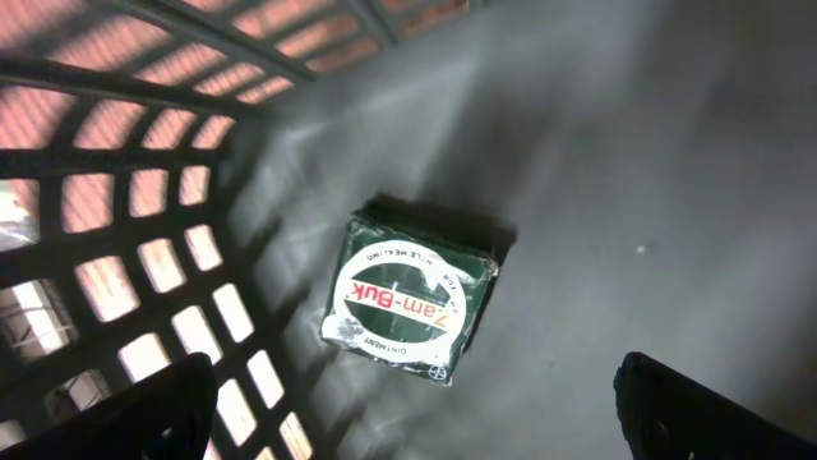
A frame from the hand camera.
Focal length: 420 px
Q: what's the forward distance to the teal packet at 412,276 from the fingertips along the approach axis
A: 0.07 meters ahead.
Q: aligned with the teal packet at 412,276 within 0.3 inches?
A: no
